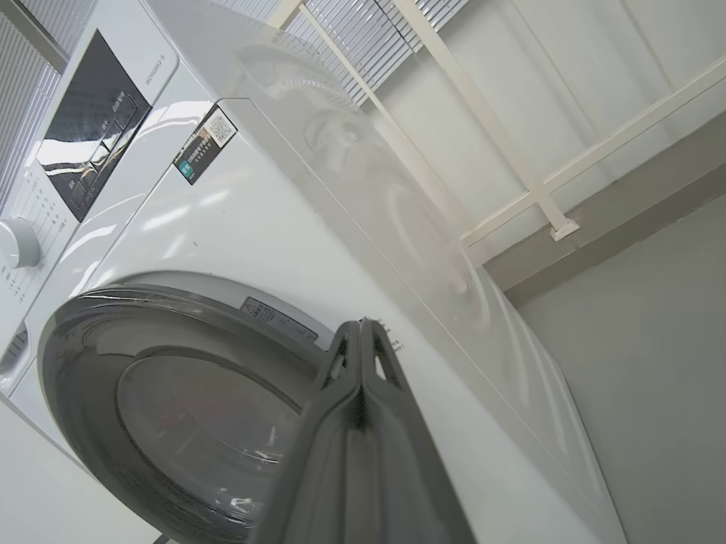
Q1. Tell me the distance from the viewpoint to the top sticker @ (x=206, y=143). No need to be exact.
A1. 304 mm

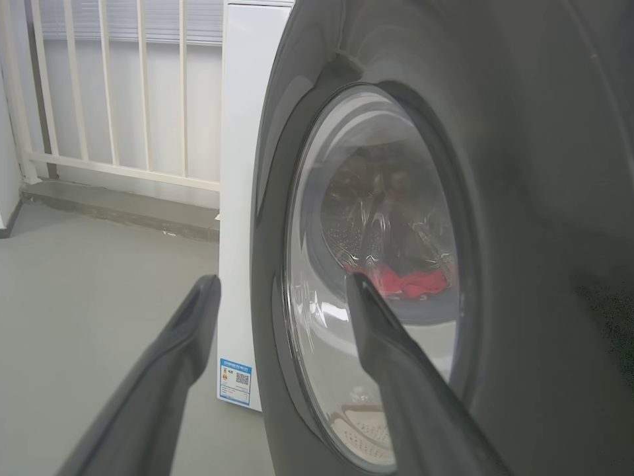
Q2. Tell me the distance from the viewpoint to the white railing @ (x=144, y=99). No need to be exact.
A2. 1172 mm

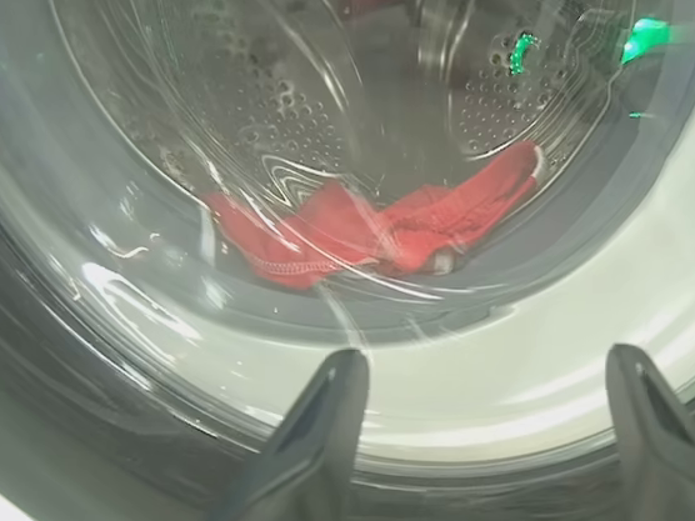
Q3. Tell me the distance from the viewpoint to the spot at pixel (x=458, y=290). No need to be exact.
A3. 342 mm

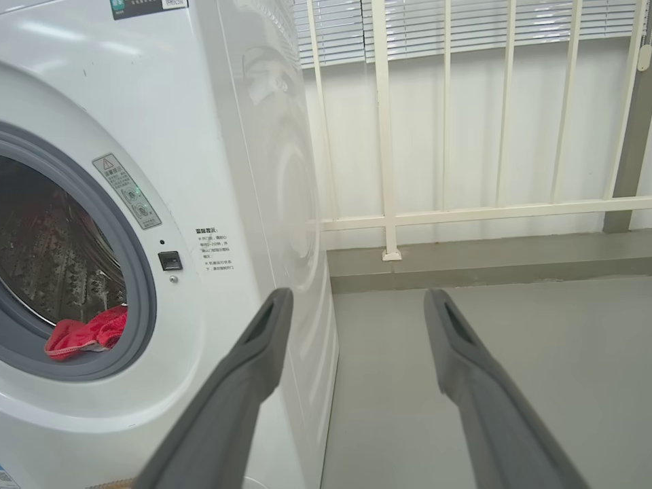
Q4. Tell me the distance from the viewpoint to the spot at pixel (x=168, y=256). No need to be exact.
A4. 383 mm

